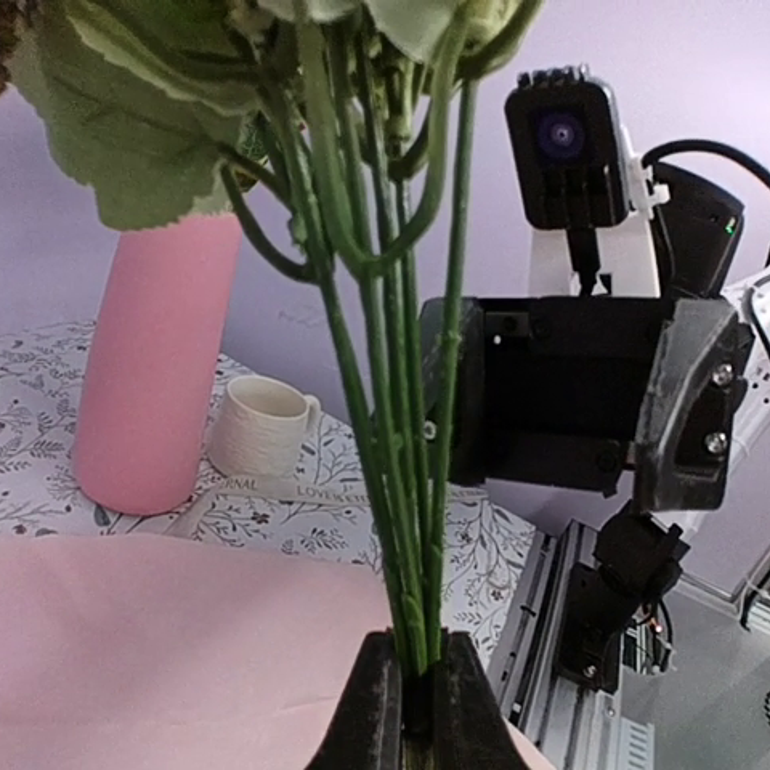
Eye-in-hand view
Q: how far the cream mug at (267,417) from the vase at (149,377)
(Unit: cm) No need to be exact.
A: 15 cm
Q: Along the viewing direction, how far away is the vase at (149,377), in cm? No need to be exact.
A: 38 cm
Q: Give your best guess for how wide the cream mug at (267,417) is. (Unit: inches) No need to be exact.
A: 4 in
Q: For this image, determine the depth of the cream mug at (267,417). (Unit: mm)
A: 518 mm
